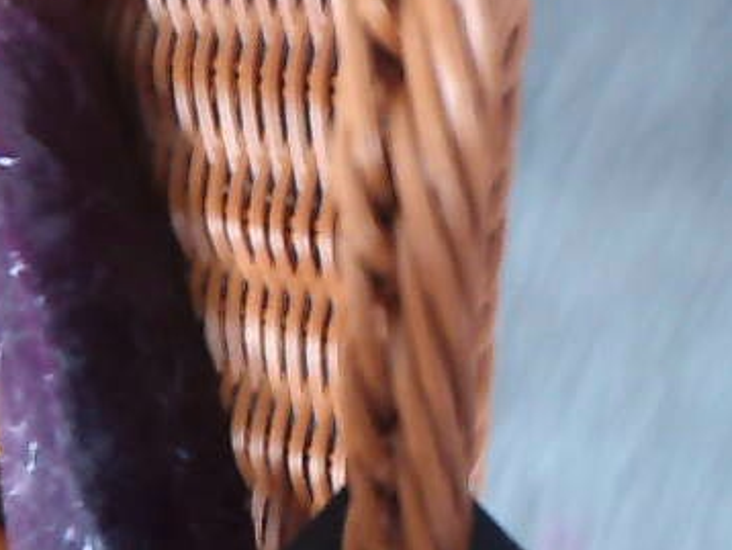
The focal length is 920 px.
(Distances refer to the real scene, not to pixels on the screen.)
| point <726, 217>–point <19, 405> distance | 0.13 meters |
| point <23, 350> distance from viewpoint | 0.15 meters |
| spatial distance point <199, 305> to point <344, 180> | 0.09 meters |
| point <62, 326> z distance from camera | 0.15 meters |
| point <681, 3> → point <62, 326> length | 0.12 meters |
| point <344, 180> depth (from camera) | 0.09 meters |
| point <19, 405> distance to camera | 0.15 meters |
